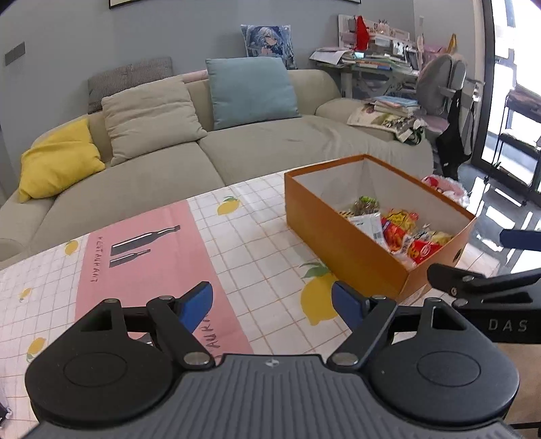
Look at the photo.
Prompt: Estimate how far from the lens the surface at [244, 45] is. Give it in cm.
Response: 126.9 cm

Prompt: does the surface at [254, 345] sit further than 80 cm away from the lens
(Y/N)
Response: N

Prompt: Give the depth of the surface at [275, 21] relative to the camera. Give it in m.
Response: 1.241 m

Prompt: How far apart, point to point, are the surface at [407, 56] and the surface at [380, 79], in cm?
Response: 42.5 cm

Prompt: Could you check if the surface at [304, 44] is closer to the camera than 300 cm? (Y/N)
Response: Y

